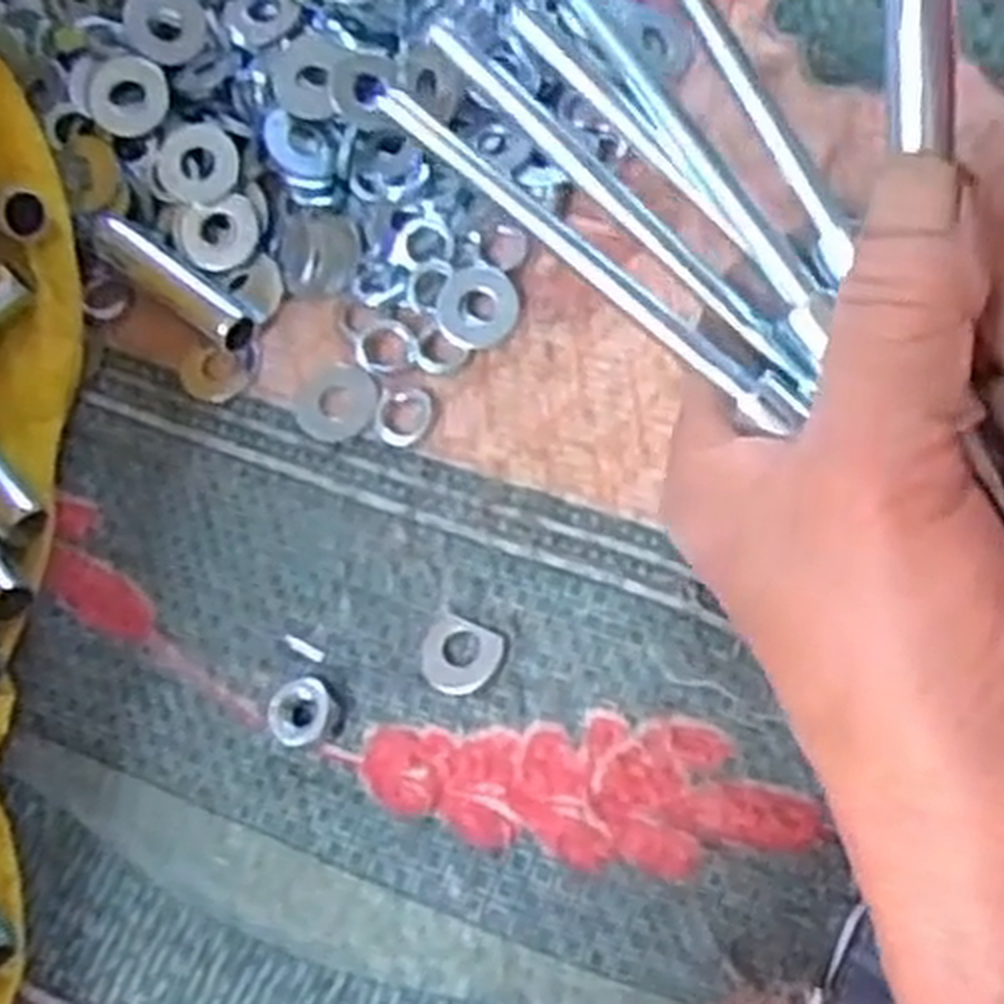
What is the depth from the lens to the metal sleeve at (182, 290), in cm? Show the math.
Edge pixels: (87, 221), (251, 342)
Actual span across the view ≈ 4.7 cm
Span in the image = √((251 − 87)² + (342 − 221)²) = 204 px
Focal length ≈ 1280 px
Depth = focal length × actual span / span in the image = 1280 × 4.7 / 204 = 29.5 cm
